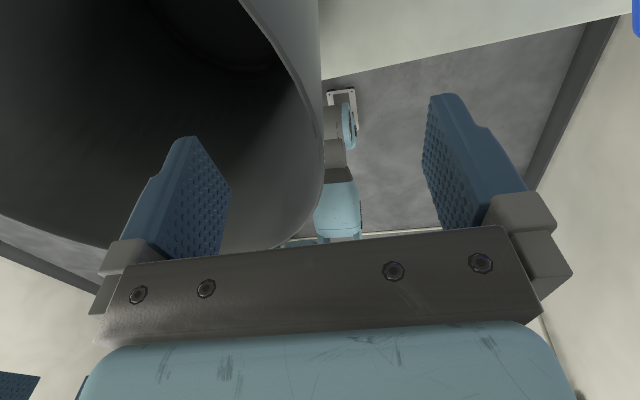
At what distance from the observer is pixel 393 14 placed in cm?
35.0

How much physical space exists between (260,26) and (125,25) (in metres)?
0.324

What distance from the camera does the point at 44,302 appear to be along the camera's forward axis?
300.5 cm

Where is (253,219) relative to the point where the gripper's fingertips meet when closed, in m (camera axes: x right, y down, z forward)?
(-0.059, 0.040, 0.133)

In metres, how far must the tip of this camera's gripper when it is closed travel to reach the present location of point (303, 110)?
0.159

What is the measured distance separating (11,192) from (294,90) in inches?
10.26

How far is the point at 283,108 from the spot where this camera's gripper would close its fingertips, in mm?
219

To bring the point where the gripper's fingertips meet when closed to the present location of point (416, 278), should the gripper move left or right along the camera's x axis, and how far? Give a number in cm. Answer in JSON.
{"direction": "right", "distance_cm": 2.2}

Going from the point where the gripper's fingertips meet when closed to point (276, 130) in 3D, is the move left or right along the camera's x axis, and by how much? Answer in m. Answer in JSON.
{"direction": "left", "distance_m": 0.046}

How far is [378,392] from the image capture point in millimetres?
49

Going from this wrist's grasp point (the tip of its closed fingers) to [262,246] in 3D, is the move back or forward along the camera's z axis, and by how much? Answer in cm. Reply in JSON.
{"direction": "forward", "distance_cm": 10.8}

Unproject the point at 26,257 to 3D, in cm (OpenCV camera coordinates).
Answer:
(-294.7, 57.7, 289.2)

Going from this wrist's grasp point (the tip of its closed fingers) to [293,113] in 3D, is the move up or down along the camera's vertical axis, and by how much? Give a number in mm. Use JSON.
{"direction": "up", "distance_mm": 68}

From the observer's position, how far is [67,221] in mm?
243

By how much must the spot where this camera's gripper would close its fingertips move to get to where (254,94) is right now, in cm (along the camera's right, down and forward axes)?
(-8.5, -11.7, 25.1)

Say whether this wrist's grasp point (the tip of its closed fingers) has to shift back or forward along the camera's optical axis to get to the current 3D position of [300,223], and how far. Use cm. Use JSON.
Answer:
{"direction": "forward", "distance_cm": 7.1}

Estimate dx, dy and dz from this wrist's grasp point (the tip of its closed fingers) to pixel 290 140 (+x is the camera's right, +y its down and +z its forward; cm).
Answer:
(-2.7, -3.6, 15.1)

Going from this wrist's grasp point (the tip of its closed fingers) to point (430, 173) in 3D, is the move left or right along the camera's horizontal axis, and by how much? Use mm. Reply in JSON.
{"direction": "right", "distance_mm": 48}

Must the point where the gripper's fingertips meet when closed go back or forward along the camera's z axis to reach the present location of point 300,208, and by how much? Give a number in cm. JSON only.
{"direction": "forward", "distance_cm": 7.9}

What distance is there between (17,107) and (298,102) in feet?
0.756
